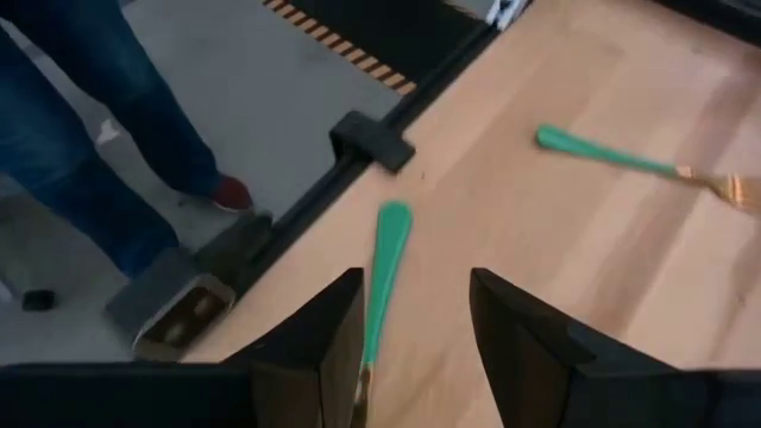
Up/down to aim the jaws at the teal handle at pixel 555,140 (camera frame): up
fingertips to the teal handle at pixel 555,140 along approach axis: 6.9 inches
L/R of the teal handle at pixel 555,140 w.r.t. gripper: right
